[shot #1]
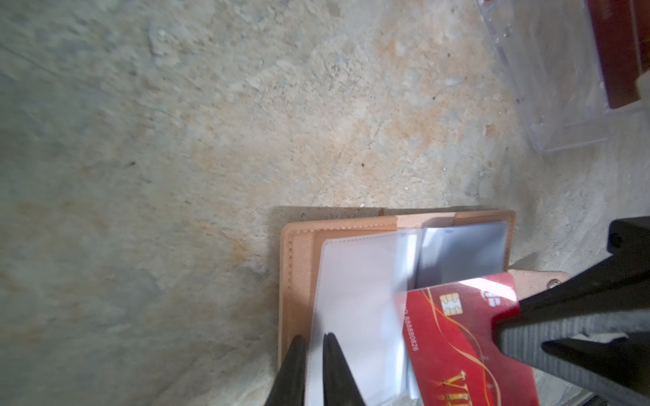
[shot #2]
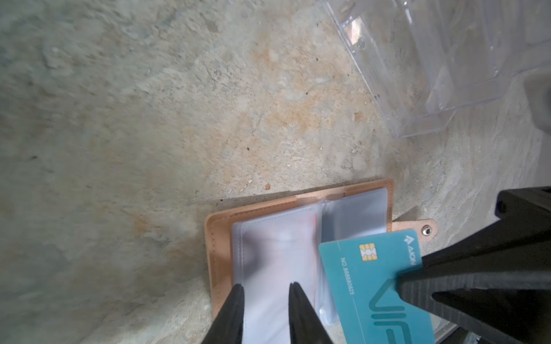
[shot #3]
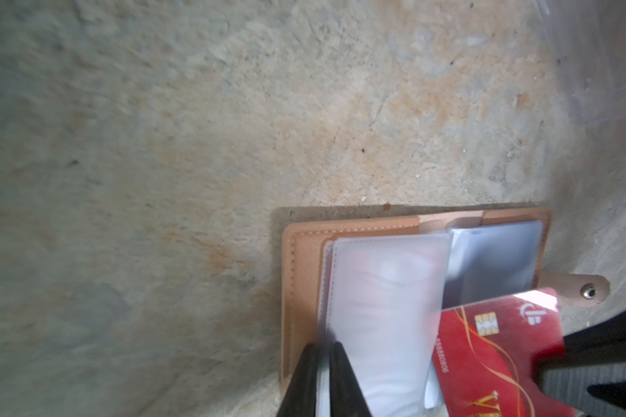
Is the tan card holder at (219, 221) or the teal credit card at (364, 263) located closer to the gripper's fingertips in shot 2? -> the tan card holder
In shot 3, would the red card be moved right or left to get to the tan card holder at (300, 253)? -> left
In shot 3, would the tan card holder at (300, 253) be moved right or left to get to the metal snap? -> right
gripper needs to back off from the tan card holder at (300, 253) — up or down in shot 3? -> down
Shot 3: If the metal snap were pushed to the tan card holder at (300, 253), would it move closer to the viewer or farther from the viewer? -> closer
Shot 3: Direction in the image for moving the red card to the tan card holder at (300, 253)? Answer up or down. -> up
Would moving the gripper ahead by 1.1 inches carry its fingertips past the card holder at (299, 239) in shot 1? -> yes
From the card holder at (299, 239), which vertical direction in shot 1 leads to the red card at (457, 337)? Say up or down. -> down
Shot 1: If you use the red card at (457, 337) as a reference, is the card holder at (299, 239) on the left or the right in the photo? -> left
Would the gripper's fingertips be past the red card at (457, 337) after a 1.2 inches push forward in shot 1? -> yes
